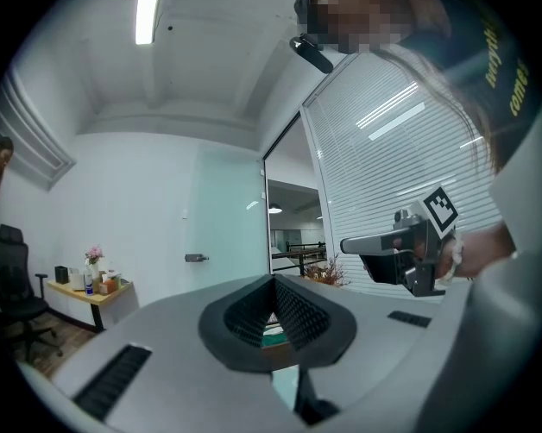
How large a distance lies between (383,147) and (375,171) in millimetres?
125

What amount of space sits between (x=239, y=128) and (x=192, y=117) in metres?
0.815

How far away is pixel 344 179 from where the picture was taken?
672mm

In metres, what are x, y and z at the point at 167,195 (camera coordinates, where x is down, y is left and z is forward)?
(-0.230, 1.164, 1.223)

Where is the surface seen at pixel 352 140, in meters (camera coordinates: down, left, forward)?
(-0.445, -0.476, 0.616)

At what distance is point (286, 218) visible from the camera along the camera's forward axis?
3830mm

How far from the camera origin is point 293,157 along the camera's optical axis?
7.864 feet

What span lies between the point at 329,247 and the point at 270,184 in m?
1.719

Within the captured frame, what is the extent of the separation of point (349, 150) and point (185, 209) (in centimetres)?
157.1

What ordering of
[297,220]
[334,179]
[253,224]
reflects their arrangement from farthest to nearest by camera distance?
[297,220] → [253,224] → [334,179]

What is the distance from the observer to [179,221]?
123.9 centimetres

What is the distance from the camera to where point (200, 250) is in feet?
4.147

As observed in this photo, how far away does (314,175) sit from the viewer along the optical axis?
2.586 m

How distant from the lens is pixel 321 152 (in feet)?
2.723

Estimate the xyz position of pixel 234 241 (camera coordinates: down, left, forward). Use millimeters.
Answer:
(276, 409, 1412)

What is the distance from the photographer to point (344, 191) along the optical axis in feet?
2.199

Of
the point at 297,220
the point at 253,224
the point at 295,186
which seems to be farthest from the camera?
the point at 297,220

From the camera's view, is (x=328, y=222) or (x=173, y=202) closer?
(x=328, y=222)

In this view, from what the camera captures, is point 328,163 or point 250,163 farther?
point 250,163

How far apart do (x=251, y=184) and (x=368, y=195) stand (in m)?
1.353

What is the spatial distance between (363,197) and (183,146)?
1986 mm

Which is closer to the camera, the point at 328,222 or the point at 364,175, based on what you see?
the point at 364,175

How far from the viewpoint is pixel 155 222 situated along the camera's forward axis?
1131 millimetres
